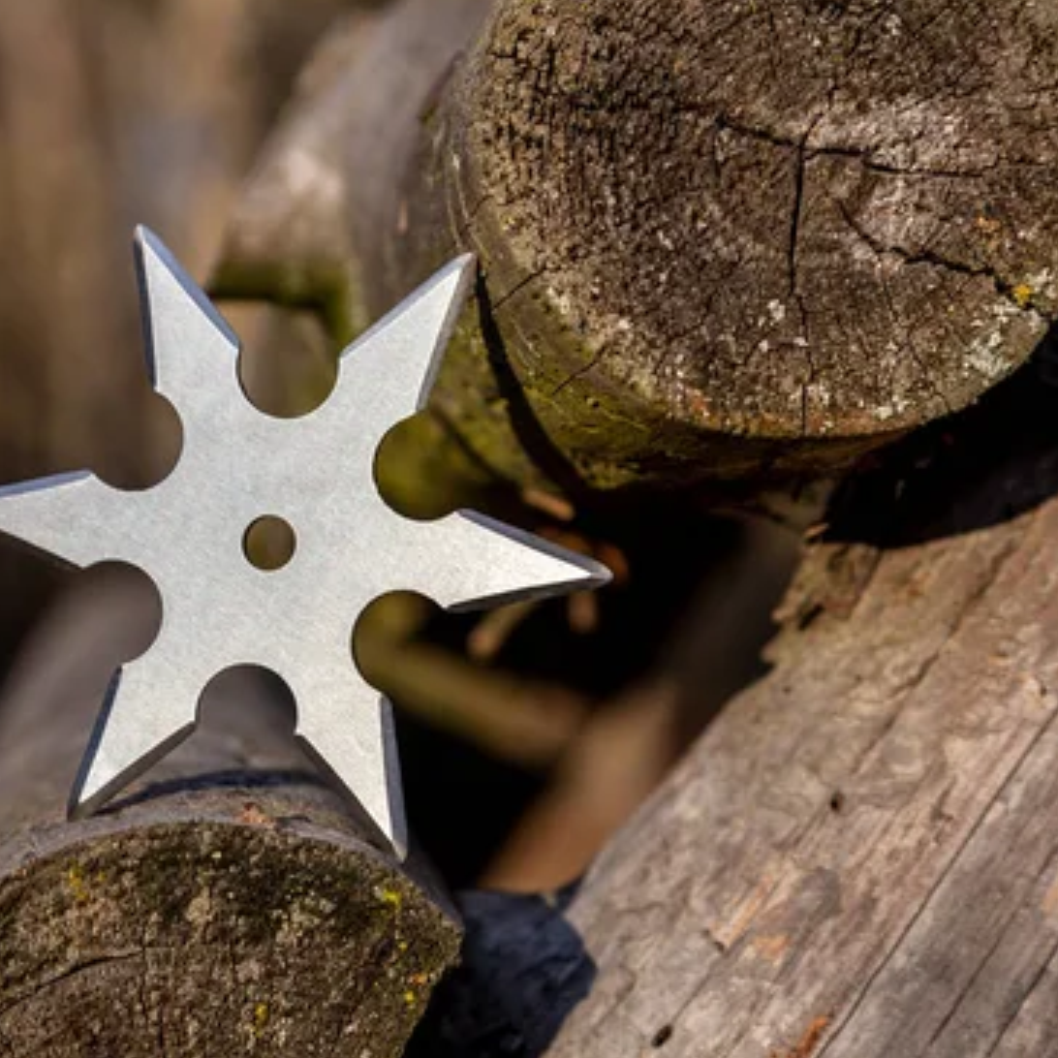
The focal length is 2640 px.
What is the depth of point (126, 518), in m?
0.393
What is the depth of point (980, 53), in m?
0.371
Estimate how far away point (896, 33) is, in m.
0.370
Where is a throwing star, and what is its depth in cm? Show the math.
Location: (318, 521)
Edges: (85, 812), (457, 260)
Size in the image = √((457 - 85)² + (812 - 260)²) = 666 px
Actual size ≈ 9.8 cm
Distance from the camera = focal length · actual size / size in the image = 2640 · 9.8 / 666 = 38.8 cm
